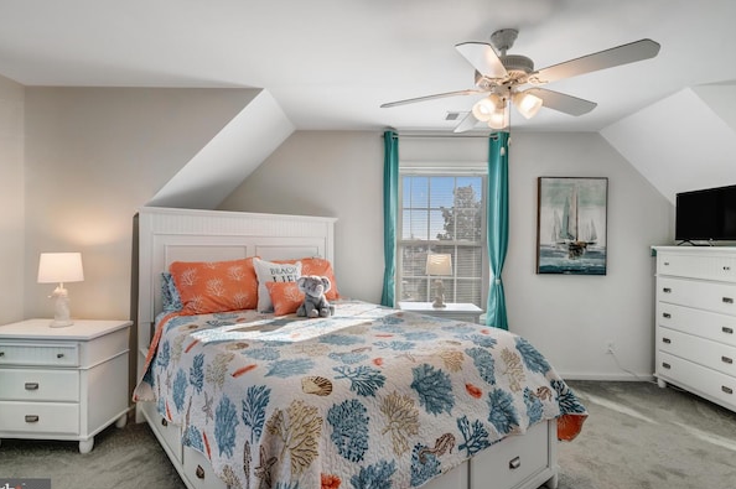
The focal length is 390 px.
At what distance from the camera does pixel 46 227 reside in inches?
107

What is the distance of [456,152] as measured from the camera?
3.85 m

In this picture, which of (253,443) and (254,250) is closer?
(253,443)

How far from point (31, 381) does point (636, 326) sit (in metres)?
4.82

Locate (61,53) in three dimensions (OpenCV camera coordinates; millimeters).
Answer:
(-1825, -1136, 2267)

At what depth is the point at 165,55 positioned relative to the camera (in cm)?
230

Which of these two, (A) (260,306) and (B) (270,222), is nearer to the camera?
(A) (260,306)

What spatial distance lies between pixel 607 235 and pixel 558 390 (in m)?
2.35

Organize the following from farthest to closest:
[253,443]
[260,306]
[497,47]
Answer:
1. [260,306]
2. [497,47]
3. [253,443]

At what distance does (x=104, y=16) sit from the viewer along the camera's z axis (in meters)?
1.89

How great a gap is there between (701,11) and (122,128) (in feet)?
11.5

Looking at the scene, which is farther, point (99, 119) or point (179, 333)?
point (99, 119)

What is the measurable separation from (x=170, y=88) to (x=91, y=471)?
250cm

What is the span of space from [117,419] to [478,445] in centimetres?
234

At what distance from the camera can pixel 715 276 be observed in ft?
9.86

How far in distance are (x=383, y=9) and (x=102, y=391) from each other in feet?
8.96

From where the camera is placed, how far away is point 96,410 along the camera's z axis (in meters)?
2.34

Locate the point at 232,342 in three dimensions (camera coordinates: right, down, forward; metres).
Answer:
(-0.65, 0.47, 1.85)

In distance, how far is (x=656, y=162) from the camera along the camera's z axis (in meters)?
3.56

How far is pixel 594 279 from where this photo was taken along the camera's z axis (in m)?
3.79

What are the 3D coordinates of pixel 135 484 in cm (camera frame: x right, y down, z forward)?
(-120, 124, 199)

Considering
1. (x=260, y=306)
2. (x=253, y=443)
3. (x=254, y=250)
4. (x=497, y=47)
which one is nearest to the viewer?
(x=253, y=443)

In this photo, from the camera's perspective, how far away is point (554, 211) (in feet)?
12.4
